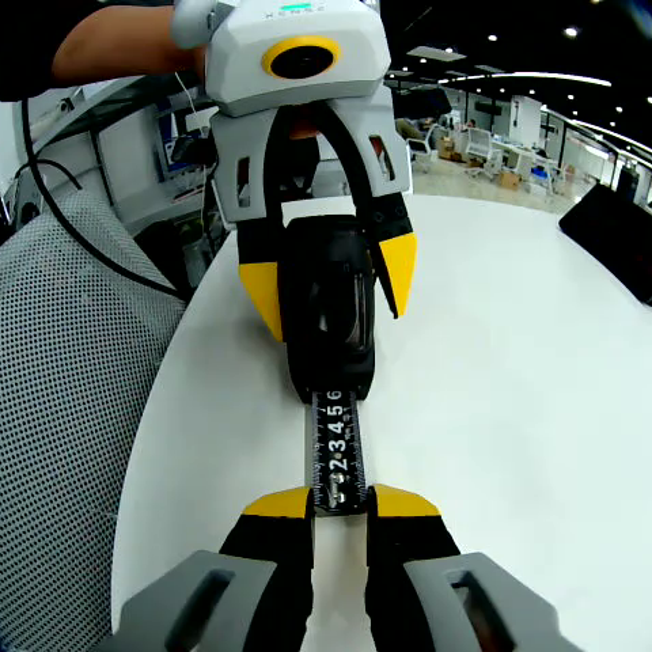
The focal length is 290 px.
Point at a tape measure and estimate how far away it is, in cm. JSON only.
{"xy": [340, 488], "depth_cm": 11.4}
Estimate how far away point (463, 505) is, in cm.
11.7
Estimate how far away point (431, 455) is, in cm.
13.8
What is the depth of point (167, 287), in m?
0.232
